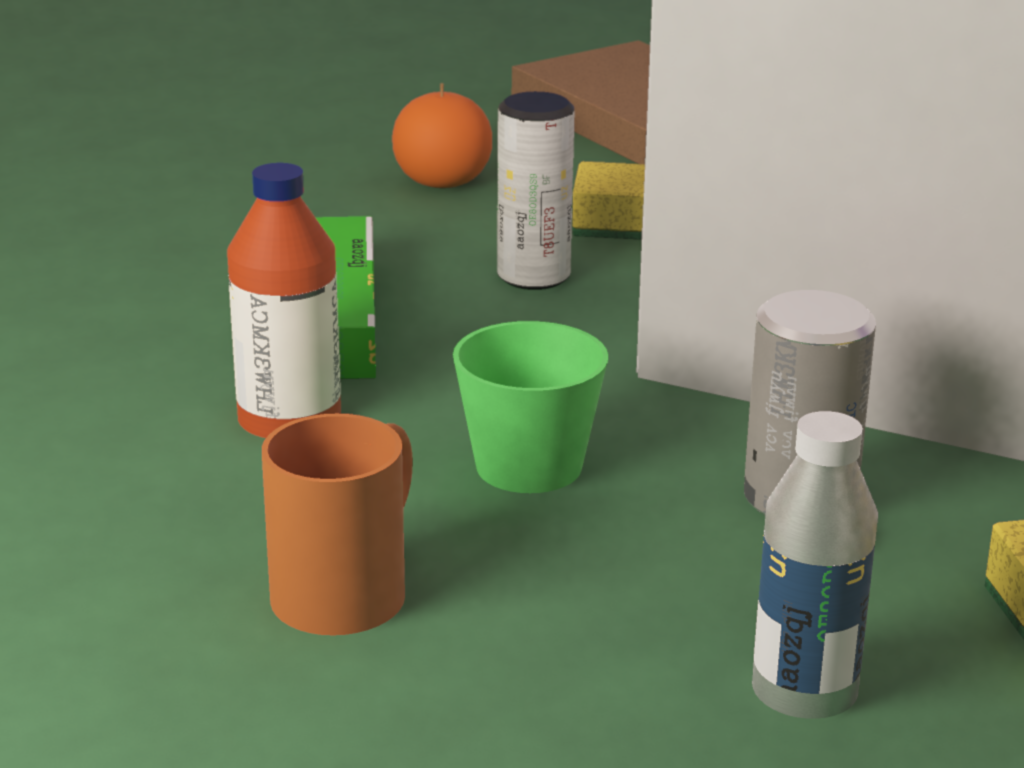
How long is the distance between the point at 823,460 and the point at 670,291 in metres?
0.355

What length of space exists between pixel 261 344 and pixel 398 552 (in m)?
0.210

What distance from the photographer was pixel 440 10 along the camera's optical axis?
6.608 feet

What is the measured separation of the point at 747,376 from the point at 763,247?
9.0cm

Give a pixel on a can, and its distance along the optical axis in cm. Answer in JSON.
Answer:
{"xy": [535, 189], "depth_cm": 136.1}

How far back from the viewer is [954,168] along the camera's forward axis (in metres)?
1.128

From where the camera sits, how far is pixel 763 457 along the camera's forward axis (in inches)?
43.58

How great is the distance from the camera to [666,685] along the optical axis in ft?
3.216

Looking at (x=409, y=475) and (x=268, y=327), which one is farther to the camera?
(x=268, y=327)

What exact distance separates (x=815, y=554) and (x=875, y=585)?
16.2 centimetres

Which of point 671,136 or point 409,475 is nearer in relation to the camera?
point 409,475

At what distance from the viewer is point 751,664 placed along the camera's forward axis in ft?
3.270

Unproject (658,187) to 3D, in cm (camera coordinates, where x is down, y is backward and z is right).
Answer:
(-12.3, -121.6, 9.1)

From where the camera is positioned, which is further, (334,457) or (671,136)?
(671,136)

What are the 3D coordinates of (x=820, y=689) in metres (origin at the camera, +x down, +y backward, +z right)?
(0.149, -0.949, 0.150)

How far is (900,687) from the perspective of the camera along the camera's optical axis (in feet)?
3.216

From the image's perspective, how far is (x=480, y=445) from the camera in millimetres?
1143

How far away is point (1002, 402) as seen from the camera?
1177mm
